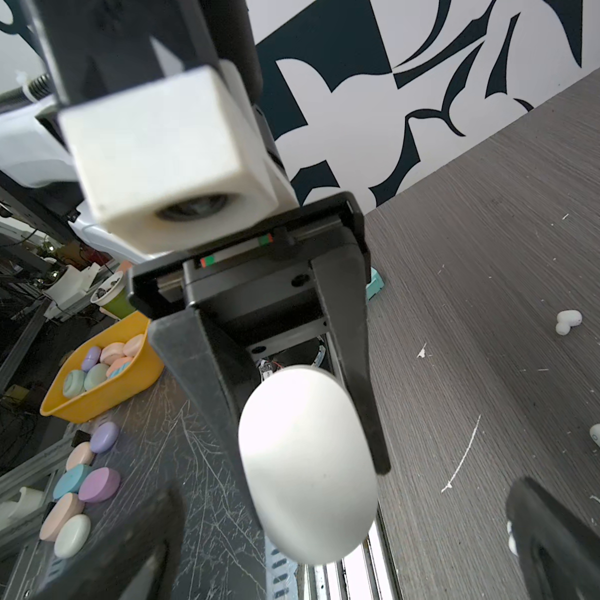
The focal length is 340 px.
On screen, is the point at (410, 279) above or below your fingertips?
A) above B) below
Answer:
A
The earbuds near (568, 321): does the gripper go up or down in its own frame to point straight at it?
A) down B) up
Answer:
A
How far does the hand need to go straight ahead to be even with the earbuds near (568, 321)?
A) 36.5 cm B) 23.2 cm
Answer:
B
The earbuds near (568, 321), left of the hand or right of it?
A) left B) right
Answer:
B
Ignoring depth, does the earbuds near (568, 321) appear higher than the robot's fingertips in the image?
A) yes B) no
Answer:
A
